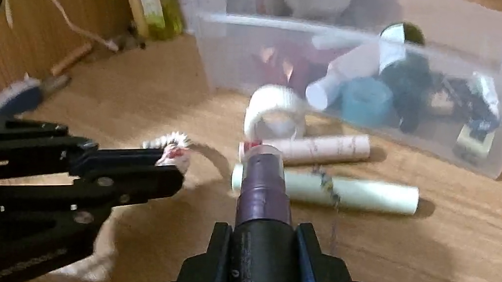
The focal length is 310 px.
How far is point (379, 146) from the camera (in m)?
0.200
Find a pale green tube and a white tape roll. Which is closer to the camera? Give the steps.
Pale green tube: at (357, 195), depth ~ 15.7 cm
White tape roll: at (275, 112), depth ~ 18.8 cm
Compare the depths: 15.7 < 18.8
Answer: pale green tube
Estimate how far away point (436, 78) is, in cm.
14.8
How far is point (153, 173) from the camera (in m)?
0.149
